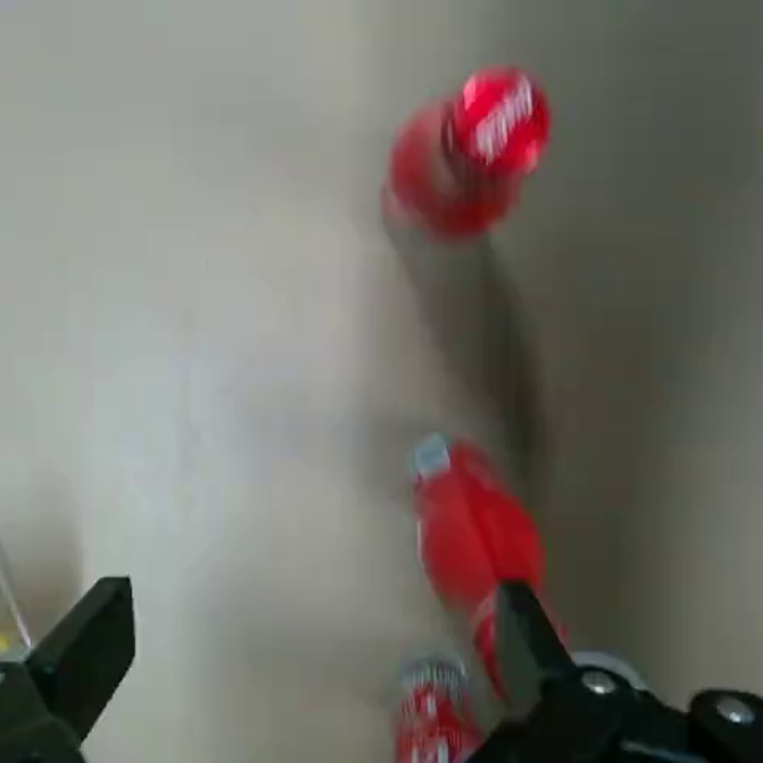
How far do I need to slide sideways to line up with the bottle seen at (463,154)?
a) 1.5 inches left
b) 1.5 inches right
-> b
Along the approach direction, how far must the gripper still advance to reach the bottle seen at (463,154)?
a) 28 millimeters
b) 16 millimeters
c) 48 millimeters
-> a
